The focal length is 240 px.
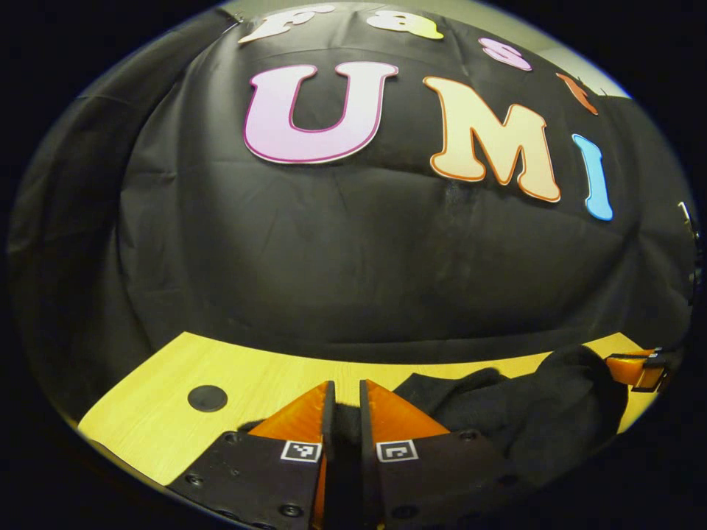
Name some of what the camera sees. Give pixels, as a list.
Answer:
- yellow wooden table [160,428]
- black knitted garment [521,405]

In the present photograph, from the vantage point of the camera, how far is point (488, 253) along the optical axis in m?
0.38

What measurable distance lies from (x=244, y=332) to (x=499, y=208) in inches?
21.70

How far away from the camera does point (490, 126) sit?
31.5 cm

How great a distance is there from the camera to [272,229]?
35.1 cm

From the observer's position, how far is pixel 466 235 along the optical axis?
374mm

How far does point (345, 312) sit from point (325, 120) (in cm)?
38.0

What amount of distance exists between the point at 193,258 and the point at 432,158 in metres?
0.48

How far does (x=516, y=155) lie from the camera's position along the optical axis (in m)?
0.32

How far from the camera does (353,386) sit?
0.24 m

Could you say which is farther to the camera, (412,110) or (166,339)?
(166,339)

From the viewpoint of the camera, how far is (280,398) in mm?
207

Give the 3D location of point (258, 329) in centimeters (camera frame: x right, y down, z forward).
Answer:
(-17.5, 13.5, 39.0)

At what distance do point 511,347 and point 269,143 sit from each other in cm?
68.9

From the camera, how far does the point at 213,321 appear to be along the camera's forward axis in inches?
15.64

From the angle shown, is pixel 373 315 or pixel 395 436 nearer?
pixel 395 436

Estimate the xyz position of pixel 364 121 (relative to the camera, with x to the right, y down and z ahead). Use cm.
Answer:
(1.9, -27.3, 32.0)
